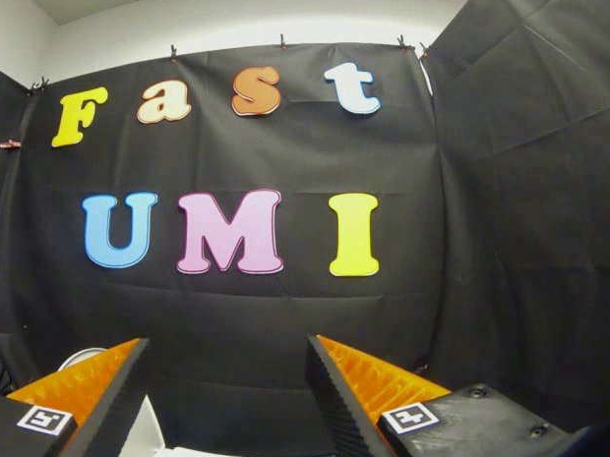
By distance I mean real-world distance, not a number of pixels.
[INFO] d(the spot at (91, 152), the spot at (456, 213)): 139.4 cm
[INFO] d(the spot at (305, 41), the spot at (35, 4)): 239.3 cm
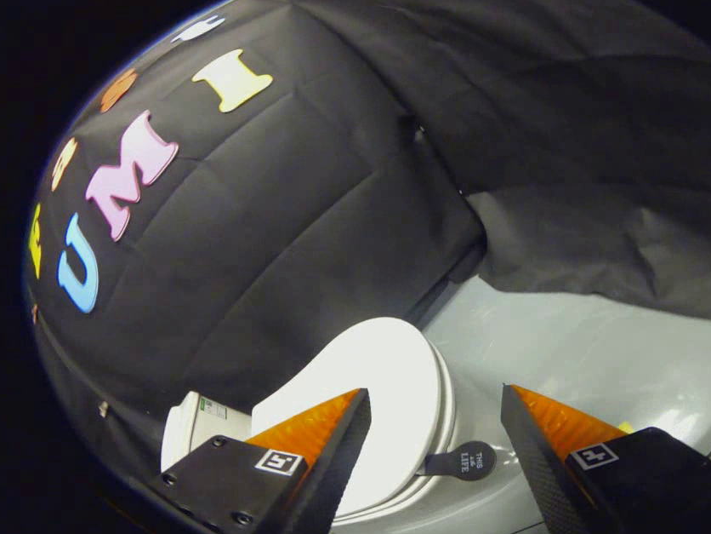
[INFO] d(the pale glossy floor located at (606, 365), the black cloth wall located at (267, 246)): 82.4 cm
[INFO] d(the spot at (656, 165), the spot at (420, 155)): 60.5 cm
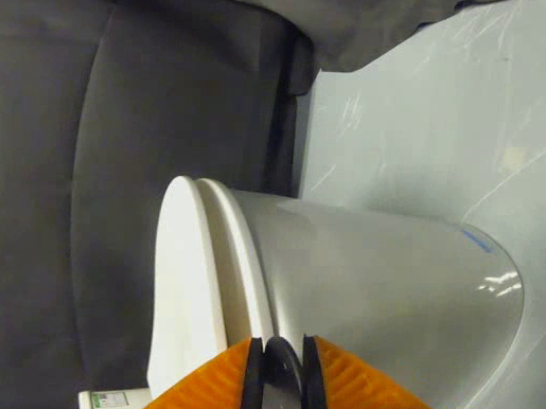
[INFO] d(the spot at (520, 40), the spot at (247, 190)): 64.4 cm
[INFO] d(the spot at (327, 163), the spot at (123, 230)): 46.2 cm
